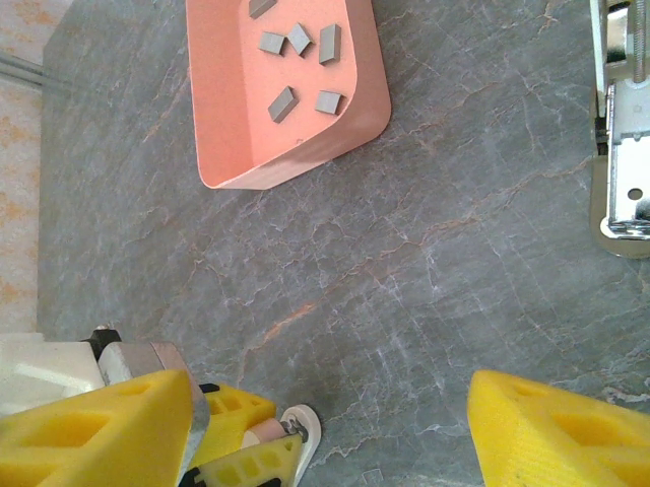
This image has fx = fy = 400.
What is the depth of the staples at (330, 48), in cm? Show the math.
Physical size ~ 2.4 cm
Edge pixels: (330, 25), (330, 62)
Size in pixels = 62 - 25 = 37 px
Distance from the camera = focal length * physical size / size in pixels = 400 * 2.4 / 37 = 25.9 cm
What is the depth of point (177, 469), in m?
0.09
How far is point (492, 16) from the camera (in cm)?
18.9
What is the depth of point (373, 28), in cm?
22.2
